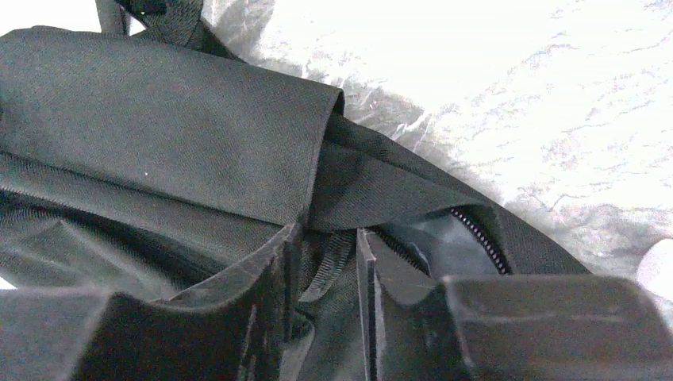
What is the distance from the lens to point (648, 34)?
109 millimetres

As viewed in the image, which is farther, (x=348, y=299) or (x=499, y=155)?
(x=348, y=299)

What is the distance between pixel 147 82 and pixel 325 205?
10.1 centimetres

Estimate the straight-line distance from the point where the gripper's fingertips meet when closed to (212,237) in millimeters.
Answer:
54

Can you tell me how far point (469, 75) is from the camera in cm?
14.0

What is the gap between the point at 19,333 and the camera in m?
0.031

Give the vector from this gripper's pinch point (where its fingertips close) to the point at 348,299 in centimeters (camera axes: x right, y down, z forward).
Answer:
(0.8, 3.9, 2.9)

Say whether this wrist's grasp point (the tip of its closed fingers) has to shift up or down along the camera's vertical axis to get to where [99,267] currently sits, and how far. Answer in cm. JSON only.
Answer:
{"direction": "down", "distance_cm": 2.5}

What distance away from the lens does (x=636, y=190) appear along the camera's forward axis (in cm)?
12.5

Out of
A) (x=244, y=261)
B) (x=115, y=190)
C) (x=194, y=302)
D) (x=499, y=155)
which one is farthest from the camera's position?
(x=115, y=190)

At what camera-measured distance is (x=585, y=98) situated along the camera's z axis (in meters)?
0.123

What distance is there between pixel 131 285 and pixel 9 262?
0.233ft

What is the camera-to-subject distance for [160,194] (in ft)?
0.528

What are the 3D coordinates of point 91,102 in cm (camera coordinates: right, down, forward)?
(-11.8, -4.0, 16.0)

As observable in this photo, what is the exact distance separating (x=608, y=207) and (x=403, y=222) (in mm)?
79

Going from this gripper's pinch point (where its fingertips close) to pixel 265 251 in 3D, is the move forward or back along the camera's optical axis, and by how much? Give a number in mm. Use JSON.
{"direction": "back", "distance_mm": 37}

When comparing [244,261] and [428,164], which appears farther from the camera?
[428,164]

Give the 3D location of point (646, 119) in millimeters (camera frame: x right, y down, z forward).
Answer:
(104, -24, 116)

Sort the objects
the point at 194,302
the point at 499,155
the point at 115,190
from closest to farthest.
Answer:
the point at 194,302 → the point at 499,155 → the point at 115,190

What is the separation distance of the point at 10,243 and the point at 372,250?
20.5 cm

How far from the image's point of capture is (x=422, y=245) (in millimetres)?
154

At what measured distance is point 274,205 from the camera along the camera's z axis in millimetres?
145

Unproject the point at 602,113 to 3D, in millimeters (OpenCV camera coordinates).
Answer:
(93, -27, 122)

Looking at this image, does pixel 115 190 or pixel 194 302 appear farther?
pixel 115 190

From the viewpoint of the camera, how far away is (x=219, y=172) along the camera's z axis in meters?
0.150

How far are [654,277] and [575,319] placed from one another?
0.128 meters
